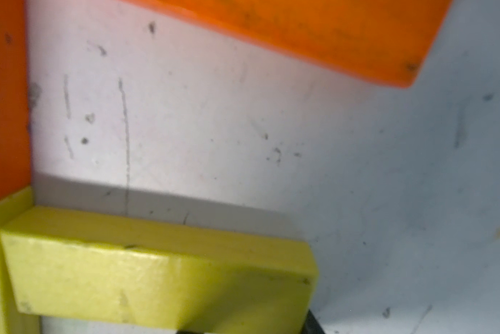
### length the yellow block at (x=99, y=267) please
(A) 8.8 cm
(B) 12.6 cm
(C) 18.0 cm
(A) 8.8 cm

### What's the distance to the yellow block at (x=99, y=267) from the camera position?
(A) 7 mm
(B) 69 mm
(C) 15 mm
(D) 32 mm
(B) 69 mm

